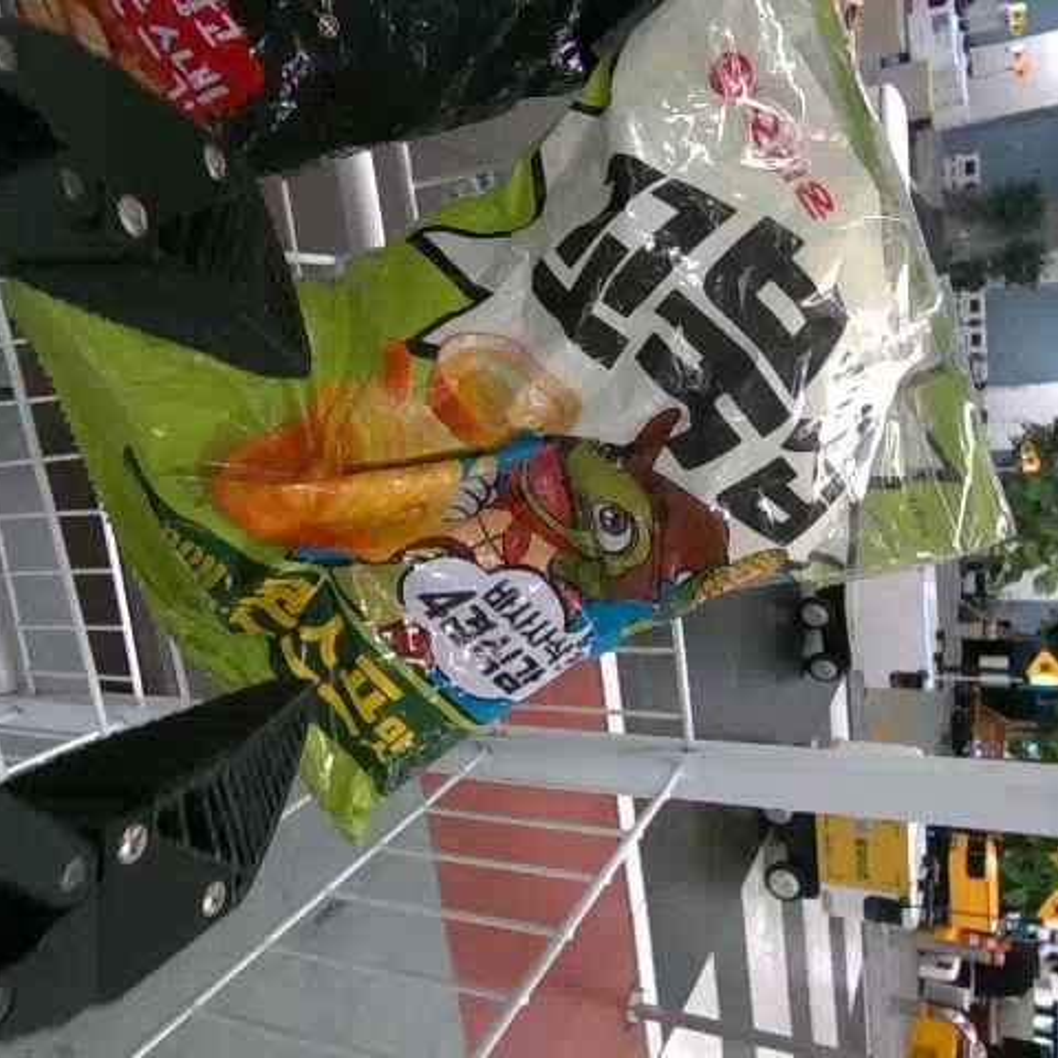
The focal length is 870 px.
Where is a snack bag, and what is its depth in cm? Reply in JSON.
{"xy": [649, 380], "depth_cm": 19.7}
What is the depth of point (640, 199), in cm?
19.0
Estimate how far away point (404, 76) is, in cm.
20.9
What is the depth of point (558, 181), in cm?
19.9
